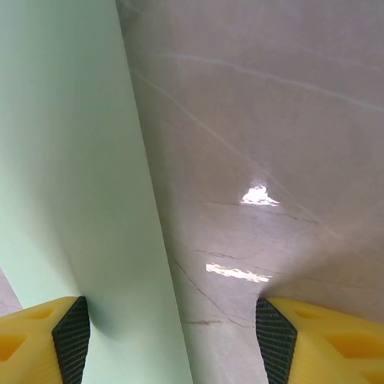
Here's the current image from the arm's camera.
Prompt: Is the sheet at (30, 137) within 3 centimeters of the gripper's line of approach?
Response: No.

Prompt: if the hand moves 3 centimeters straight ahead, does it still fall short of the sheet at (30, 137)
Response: No.

